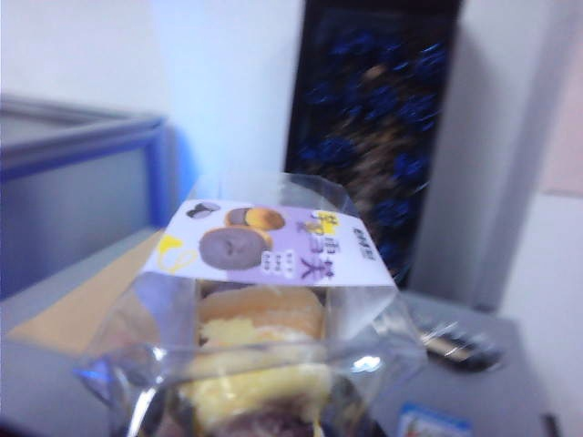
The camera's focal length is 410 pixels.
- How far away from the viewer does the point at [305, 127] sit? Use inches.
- 24.7 in.
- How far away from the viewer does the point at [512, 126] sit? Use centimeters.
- 62.3 cm.
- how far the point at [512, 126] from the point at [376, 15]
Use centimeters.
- 26.1 cm.
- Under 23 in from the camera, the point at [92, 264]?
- Yes.
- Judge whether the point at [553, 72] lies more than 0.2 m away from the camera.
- Yes.
